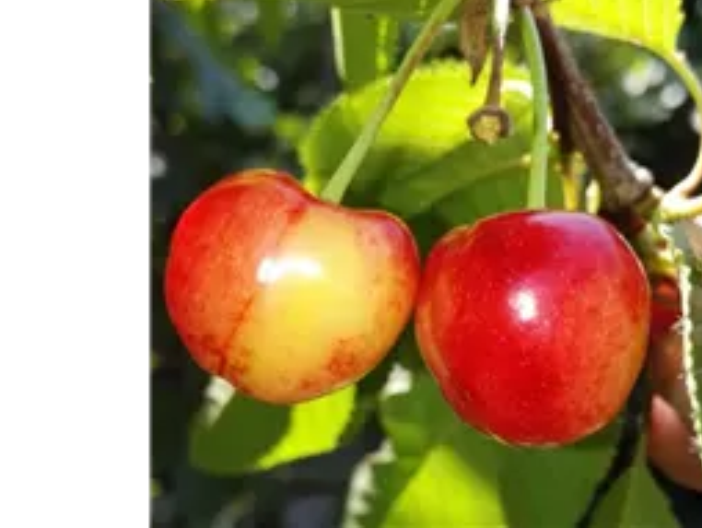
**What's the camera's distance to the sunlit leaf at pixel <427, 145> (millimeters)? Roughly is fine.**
From where the picture was taken, the sunlit leaf at pixel <427, 145> is about 301 mm away.

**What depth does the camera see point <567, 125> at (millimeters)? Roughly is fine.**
Seen from the camera, point <567, 125> lies at a depth of 275 mm.

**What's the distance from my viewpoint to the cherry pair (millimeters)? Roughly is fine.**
Seen from the camera, the cherry pair lies at a depth of 224 mm.

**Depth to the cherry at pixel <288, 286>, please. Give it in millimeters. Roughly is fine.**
In camera coordinates, the cherry at pixel <288, 286> has a depth of 222 mm.

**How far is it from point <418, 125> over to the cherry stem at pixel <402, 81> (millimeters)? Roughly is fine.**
A straight line from point <418, 125> to the cherry stem at pixel <402, 81> would be 66 mm long.

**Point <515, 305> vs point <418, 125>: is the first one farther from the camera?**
no

